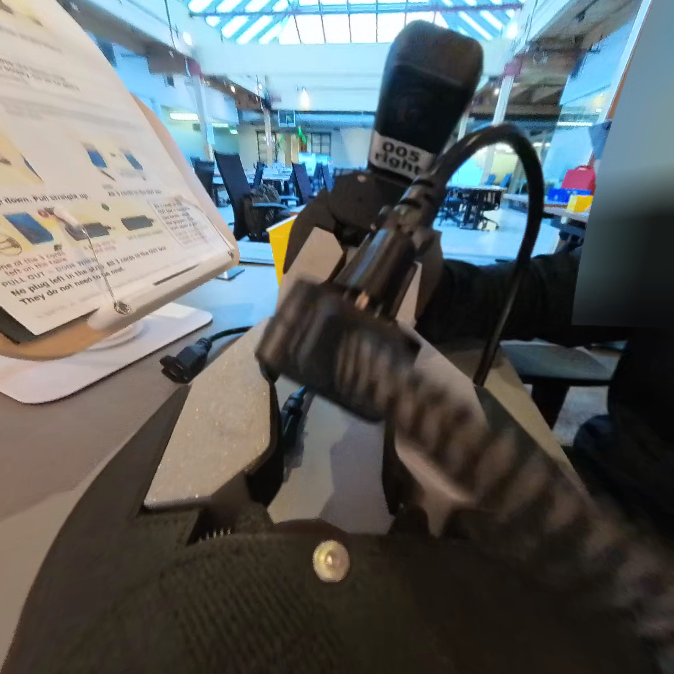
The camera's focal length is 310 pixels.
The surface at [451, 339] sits 41 centimeters from the camera.
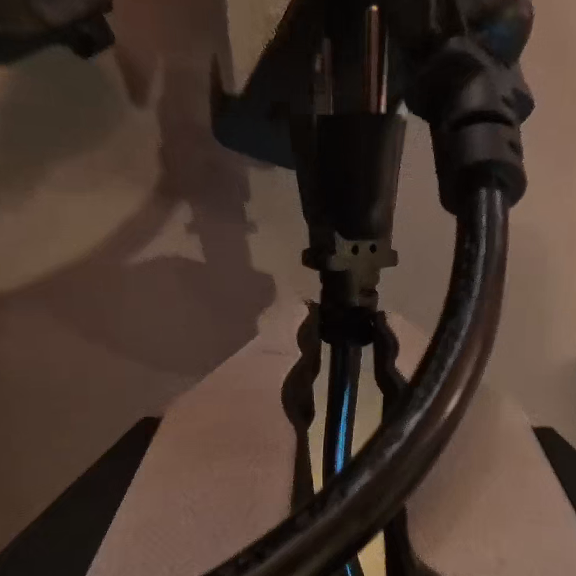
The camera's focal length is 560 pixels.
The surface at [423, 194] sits 22 centimeters from the camera.
